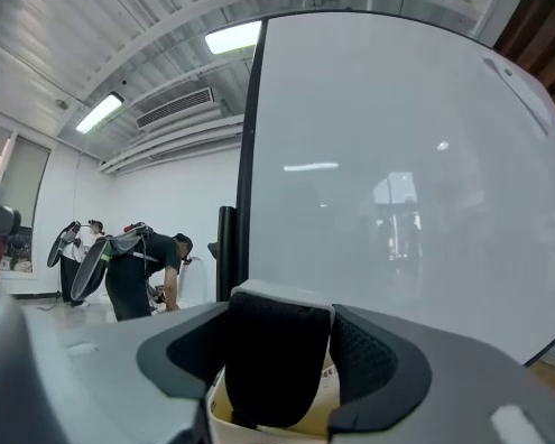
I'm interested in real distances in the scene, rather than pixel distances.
What distance separates the spot at (133, 188) from the spot at (170, 93)?
Answer:
Around 2117 millimeters.
As seen in the photo, which lies farther from the camera: the spot at (237, 79) or the spot at (360, 223)?
Answer:
The spot at (237, 79).
Could you estimate how far the spot at (133, 188) is from the camera?
Answer:
2786 millimeters or so.
How much greater is the camera distance to the spot at (170, 93) than to the spot at (221, 255)?
Answer:
Roughly 1460 millimeters farther from the camera.
